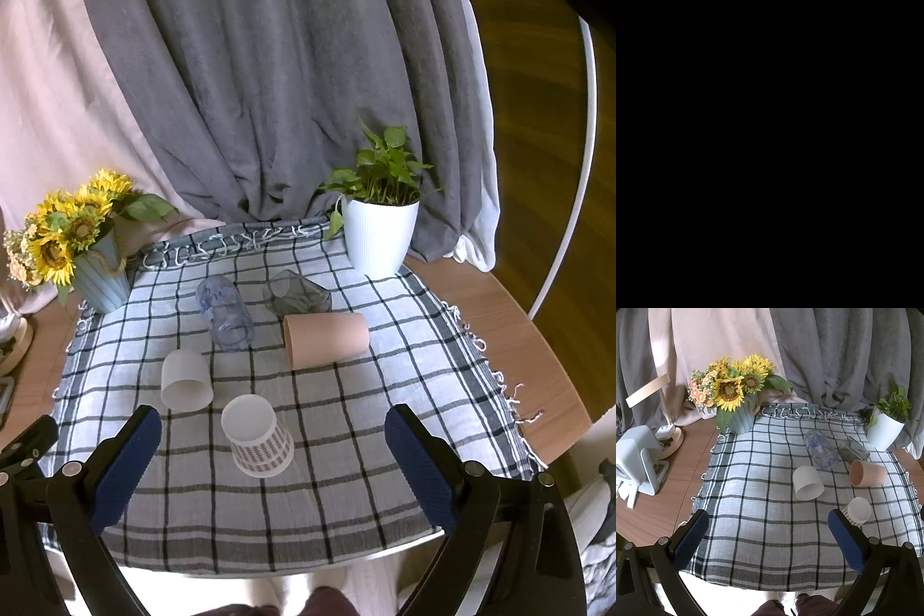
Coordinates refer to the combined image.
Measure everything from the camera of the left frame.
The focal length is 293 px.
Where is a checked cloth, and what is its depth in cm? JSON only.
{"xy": [316, 512], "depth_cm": 27.0}
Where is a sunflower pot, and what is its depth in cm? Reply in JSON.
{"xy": [100, 278], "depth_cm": 49.3}
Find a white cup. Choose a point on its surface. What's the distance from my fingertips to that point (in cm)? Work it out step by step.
Where the fingertips would meet: at (274, 406), depth ≈ 12.9 cm
White cup: at (187, 379), depth ≈ 33.9 cm
Ahead = object depth - fingertip depth = 33.9 - 12.9 = 21.0 cm
Right of the fingertips ≈ -10.5 cm
Down from the fingertips ≈ 2.9 cm
Total distance = √(ahead² + right² + down²) = √(21.0² + (-10.5)² + 2.9²) = 23.7 cm
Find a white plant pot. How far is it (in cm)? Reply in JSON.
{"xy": [379, 237], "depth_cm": 45.3}
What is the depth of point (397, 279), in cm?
51.2
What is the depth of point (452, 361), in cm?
37.3
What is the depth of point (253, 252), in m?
0.63
